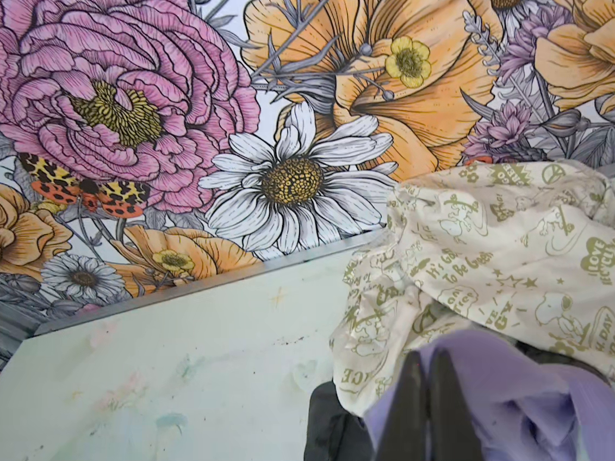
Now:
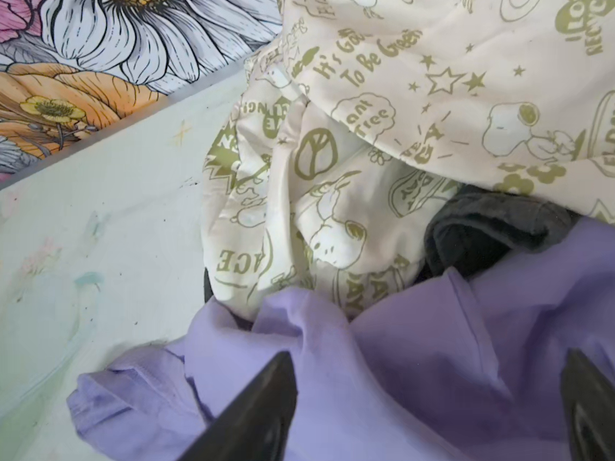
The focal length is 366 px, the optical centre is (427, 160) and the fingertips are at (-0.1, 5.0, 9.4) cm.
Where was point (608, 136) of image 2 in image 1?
[601, 333]
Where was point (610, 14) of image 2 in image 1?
[614, 267]
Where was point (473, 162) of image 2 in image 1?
[532, 328]
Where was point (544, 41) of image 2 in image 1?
[574, 270]
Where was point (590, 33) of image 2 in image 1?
[603, 274]
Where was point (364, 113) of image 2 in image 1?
[458, 296]
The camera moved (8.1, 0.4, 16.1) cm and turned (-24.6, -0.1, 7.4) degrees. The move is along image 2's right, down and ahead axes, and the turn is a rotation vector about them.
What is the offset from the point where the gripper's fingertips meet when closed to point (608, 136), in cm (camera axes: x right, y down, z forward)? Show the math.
Same point in image 1: (601, 333)
Lens distortion: small, but non-square pixels can throw off triangulation
Estimated depth ≈ 19.9 cm
Right of the camera = (x − centre x) × depth / focal length = (608 − 427) × 19.9 / 366 = 9.8 cm
Down from the camera = (y − centre y) × depth / focal length = (136 − 160) × 19.9 / 366 = -1.3 cm
Offset = (right, down, depth) − fingertips = (9.8, -1.3, 19.9) − (-0.1, 5.0, 9.4) = (9.9, -6.3, 10.5) cm
Between the fingers? no
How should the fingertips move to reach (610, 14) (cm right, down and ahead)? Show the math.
Same point in image 1: (614, 267)
Lens distortion: small, but non-square pixels can throw off triangulation
Estimated depth ≈ 19.3 cm
Right of the camera ≈ 9.7 cm
Down from the camera ≈ -7.2 cm
Offset = (right, down, depth) − fingertips = (9.7, -7.2, 19.3) − (-0.1, 5.0, 9.4) = (9.8, -12.2, 9.9) cm
Between the fingers? no
